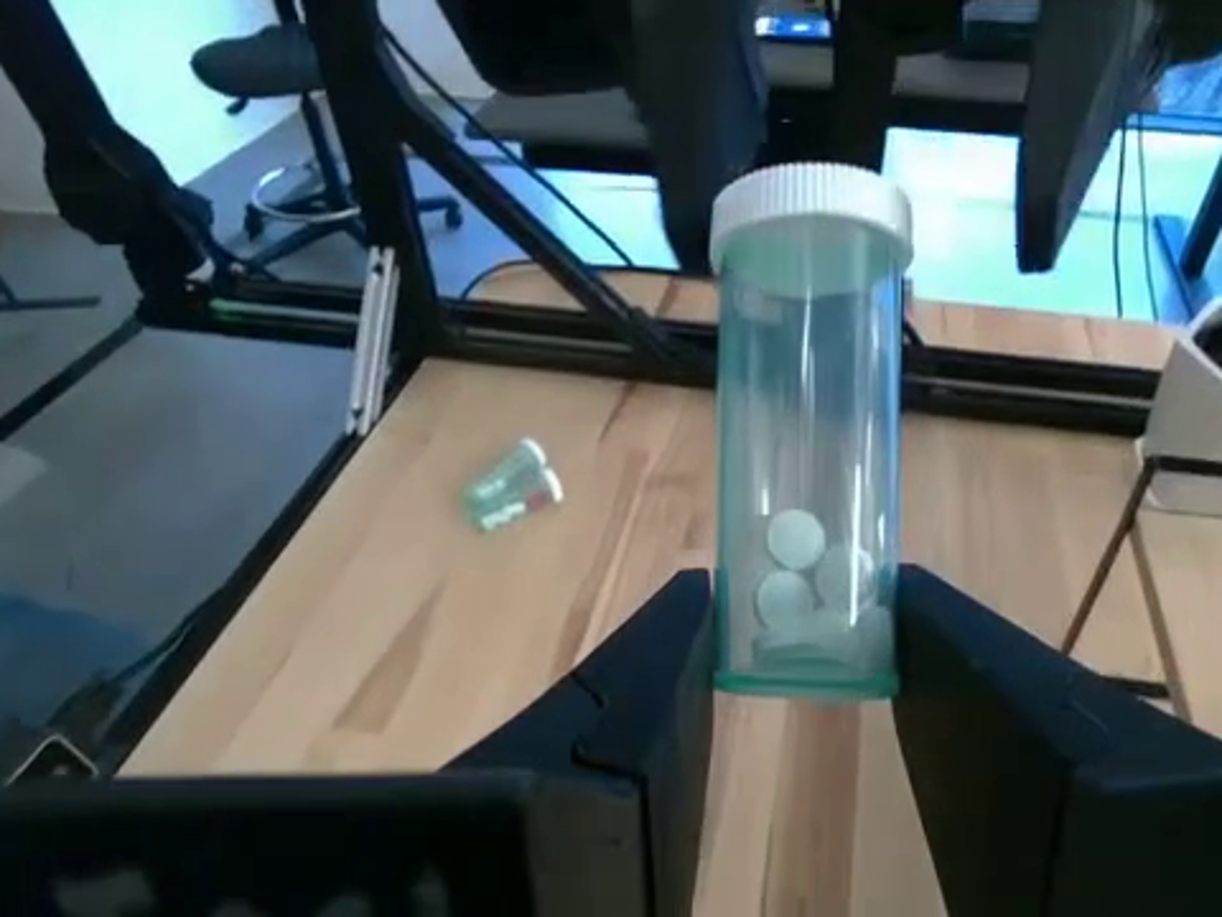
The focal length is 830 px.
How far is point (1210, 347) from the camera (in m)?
0.547
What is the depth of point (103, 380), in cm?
205.5
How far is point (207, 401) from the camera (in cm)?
200.3
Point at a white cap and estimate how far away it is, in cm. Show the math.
Position in the image: (800, 189)
Opposite edges: (714, 217), (910, 217)
Apparent size = 910 − 714 = 196 px
True size ≈ 2.7 cm
Depth = focal length × true size ÷ apparent size = 830 × 2.7 ÷ 196 = 11.4 cm
